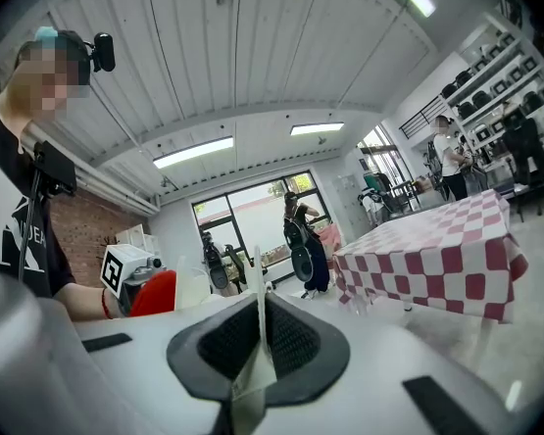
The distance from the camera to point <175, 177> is 2.75 m.
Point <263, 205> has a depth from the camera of 3.95 m.
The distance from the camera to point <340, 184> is 3.72 m.
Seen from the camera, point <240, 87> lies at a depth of 1.55 m.
